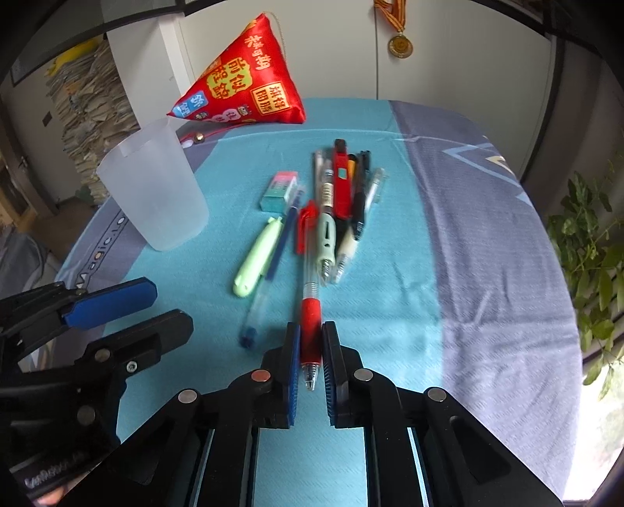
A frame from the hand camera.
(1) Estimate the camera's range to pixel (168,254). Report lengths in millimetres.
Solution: ~183 millimetres
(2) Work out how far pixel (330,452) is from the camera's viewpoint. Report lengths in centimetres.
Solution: ~9.4 centimetres
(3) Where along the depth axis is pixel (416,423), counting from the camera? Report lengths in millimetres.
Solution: ~61 millimetres
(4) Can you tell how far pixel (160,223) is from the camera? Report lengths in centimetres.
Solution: ~16.3 centimetres
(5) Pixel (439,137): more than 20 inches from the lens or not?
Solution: no
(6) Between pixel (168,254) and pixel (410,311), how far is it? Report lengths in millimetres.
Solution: ~193 millimetres
